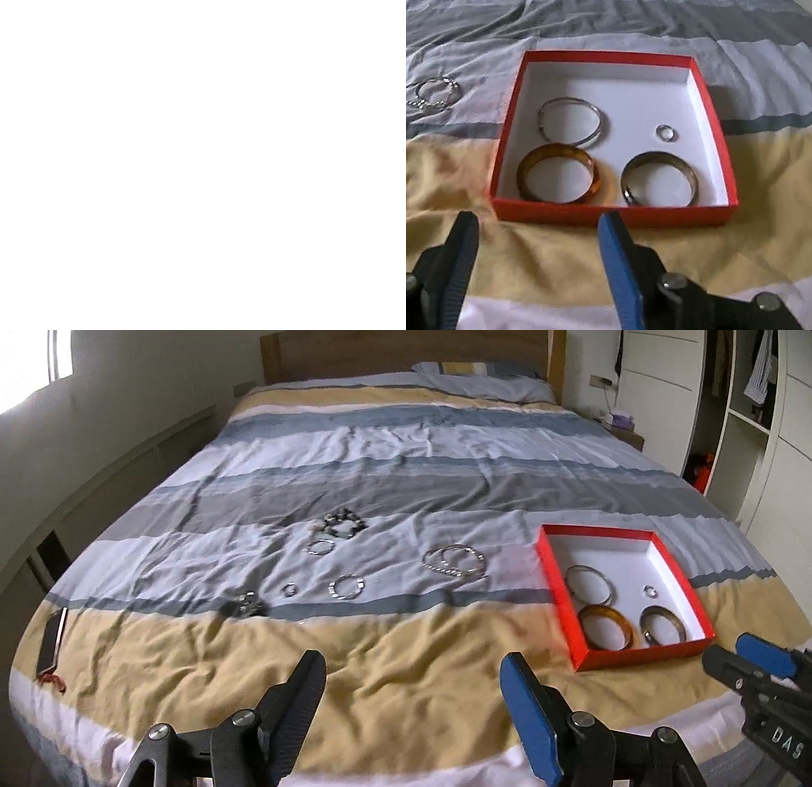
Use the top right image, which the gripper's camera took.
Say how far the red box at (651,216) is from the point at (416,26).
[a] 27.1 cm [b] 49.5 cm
[b]
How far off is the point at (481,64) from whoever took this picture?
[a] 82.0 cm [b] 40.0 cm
[b]
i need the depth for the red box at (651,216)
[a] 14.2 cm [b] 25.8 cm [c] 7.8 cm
[b]
